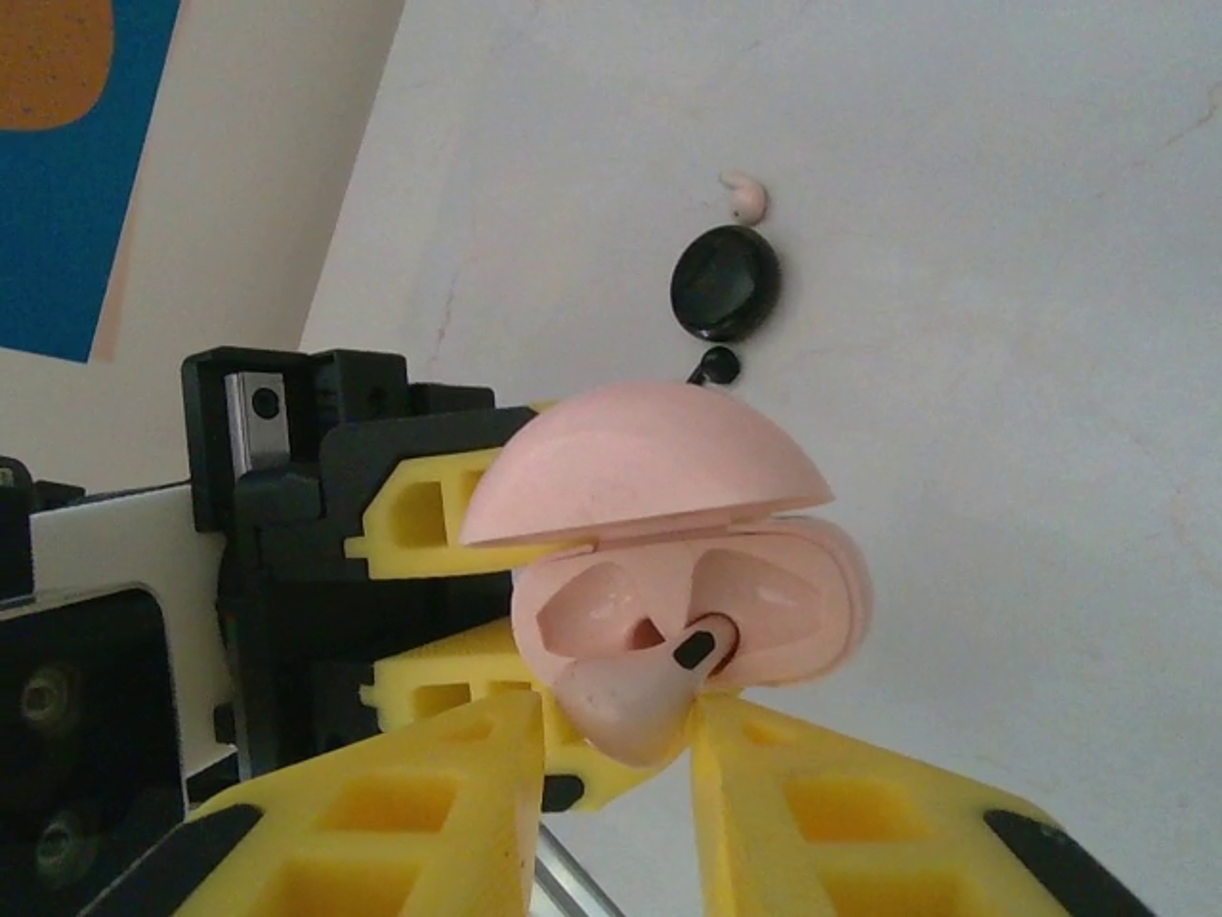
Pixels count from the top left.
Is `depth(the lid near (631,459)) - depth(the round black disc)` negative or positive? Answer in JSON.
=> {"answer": "negative"}
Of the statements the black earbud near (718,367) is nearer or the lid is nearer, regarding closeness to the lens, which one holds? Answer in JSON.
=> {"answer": "the lid is nearer"}
